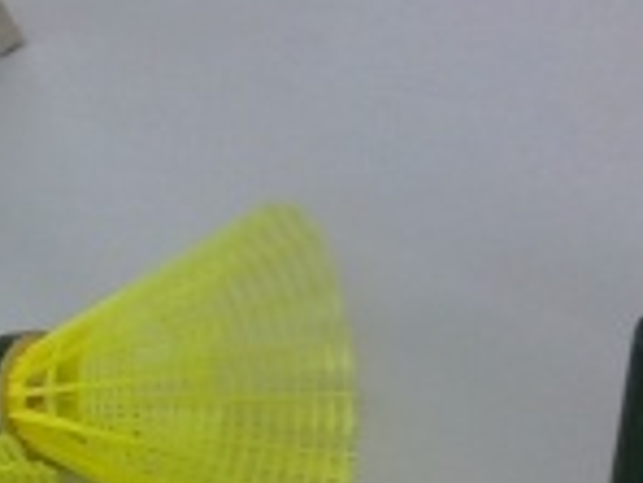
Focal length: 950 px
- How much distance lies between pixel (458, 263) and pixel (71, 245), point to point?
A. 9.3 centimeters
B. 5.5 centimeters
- A
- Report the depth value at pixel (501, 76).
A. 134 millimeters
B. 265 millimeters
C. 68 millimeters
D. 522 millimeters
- B
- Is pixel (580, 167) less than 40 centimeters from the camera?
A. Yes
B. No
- A
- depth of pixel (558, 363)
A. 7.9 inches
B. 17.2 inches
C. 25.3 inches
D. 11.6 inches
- A
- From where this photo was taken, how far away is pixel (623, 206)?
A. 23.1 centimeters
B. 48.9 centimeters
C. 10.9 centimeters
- A
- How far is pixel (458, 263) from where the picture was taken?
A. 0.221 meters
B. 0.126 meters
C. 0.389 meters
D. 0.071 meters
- A
